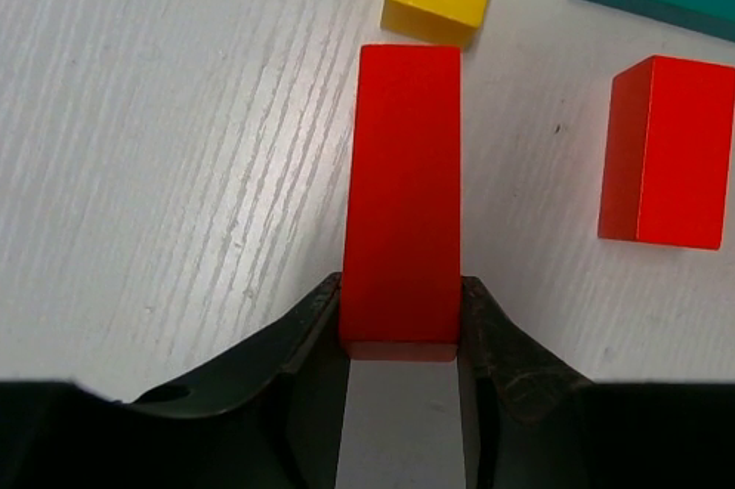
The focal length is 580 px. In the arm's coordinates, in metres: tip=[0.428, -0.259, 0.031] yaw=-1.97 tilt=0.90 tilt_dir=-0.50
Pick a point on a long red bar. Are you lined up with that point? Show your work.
Long red bar: at (401, 247)
Where the gripper would land, going straight down: (404, 289)
Offset right in the picture: about -0.002 m
Offset up in the picture: about 0.011 m
Picture right, in the arm's axes = (cos(yaw), sin(yaw)) = (cos(-1.97), sin(-1.97)) = (-0.389, -0.921)
Picture up, in the arm's axes = (-sin(yaw), cos(yaw)) = (0.921, -0.389)
Move = offset right * picture right + offset up * picture up = -0.002 * (-0.389, -0.921) + 0.011 * (0.921, -0.389) = (0.011, -0.002) m
Target = tip + move = (0.428, -0.259) + (0.011, -0.002) = (0.439, -0.261) m
Distance to move = sqrt(0.011^2 + (-0.002)^2) = 0.011 m
Lined up (within 0.02 m)? 0.011 < 0.02, so yes
